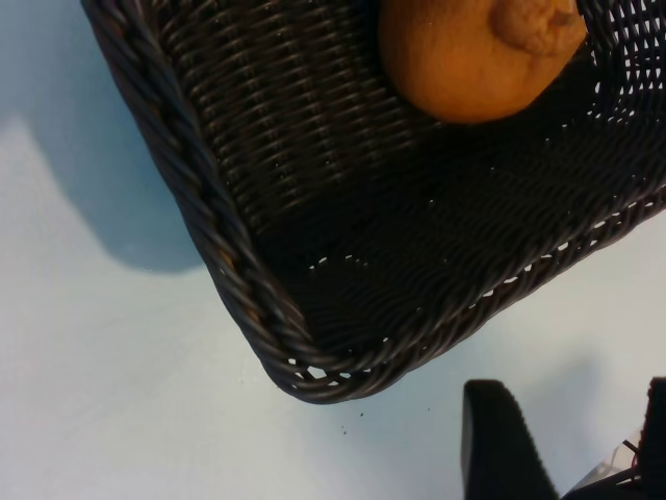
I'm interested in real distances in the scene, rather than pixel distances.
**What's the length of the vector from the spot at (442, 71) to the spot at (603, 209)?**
7 cm

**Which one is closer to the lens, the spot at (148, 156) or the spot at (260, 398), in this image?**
The closer one is the spot at (148, 156).

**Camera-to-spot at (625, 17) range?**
Roughly 25 cm.

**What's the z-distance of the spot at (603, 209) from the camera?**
It's 18 cm away.

